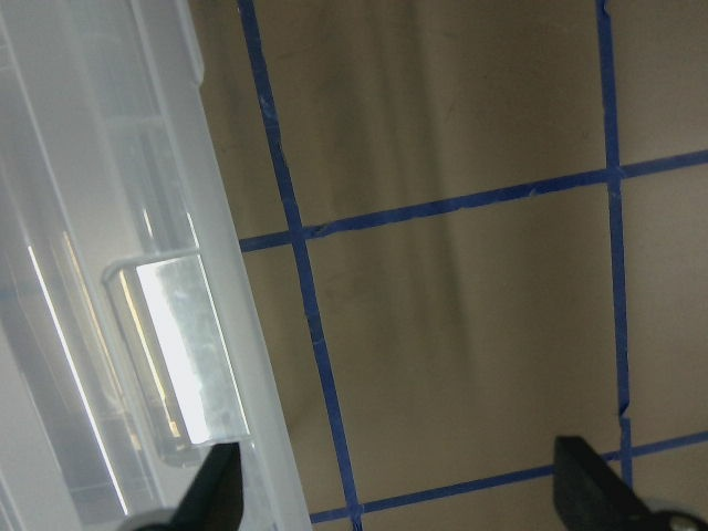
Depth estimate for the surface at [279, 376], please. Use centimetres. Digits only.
40.2

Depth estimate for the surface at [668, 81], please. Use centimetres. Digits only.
36.7

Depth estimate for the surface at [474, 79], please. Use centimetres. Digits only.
35.8

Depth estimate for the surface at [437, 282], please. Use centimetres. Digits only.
39.2

